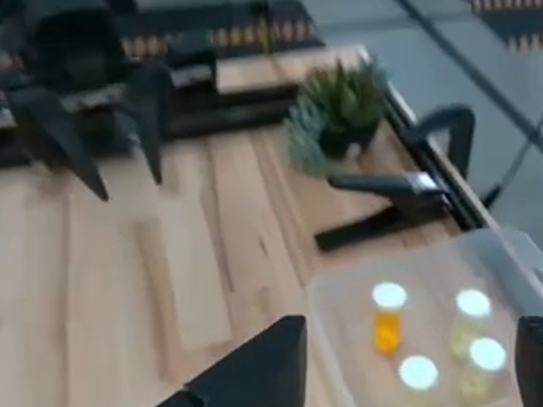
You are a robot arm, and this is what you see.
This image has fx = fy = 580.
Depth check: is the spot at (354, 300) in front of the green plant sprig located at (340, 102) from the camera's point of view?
yes
